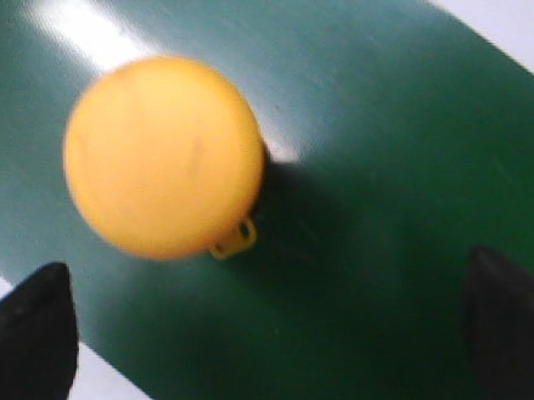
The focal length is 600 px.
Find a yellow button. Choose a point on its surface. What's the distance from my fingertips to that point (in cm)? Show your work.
Where the fingertips would meet: pixel (279, 303), depth ≈ 11.7 cm
Yellow button: pixel (163, 153), depth ≈ 10.9 cm
Ahead = object depth - fingertip depth = 10.9 - 11.7 = -0.8 cm
Right of the fingertips ≈ -2.1 cm
Down from the fingertips ≈ -2.9 cm
Distance = √(ahead² + right² + down²) = √((-0.8)² + (-2.1)² + (-2.9)²) = 3.7 cm
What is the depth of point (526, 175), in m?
0.182
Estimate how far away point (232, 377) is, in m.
0.179
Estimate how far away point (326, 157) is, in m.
0.183
